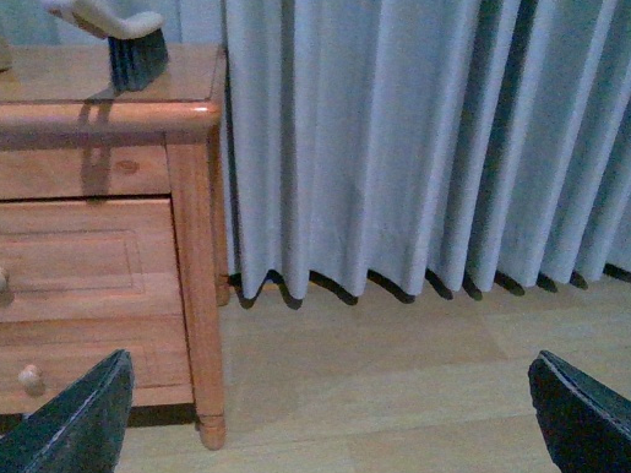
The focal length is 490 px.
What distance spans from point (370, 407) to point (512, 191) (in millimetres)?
480

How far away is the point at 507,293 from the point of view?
3.713ft

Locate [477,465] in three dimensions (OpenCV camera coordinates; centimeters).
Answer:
(24.3, 34.5, 73.0)

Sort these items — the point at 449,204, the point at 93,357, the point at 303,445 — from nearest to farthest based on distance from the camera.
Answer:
the point at 93,357 → the point at 303,445 → the point at 449,204

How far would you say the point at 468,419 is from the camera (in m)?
0.813

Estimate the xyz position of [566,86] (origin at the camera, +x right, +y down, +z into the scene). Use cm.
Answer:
(41.0, -24.5, 82.9)

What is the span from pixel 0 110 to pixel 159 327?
27.4 centimetres

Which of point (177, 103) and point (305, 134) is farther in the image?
point (305, 134)

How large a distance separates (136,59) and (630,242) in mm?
997

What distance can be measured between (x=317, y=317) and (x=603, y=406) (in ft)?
3.190

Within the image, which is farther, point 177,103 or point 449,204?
point 449,204

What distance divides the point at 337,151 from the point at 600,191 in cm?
52.6

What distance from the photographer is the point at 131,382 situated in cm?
10.1

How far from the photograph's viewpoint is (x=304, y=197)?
0.867 m

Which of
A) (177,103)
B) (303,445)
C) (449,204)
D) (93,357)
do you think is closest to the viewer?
(177,103)

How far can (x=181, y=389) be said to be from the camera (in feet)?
1.956

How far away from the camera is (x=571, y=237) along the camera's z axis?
0.979 metres

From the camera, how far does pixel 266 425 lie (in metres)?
0.774

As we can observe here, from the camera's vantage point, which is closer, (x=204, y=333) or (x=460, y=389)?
(x=204, y=333)

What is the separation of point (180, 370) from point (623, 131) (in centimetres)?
86.5

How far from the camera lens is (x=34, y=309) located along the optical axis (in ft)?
1.700

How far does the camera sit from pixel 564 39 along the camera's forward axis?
0.815 metres

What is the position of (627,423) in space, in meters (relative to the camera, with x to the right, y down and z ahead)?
(0.049, 0.029, 0.078)
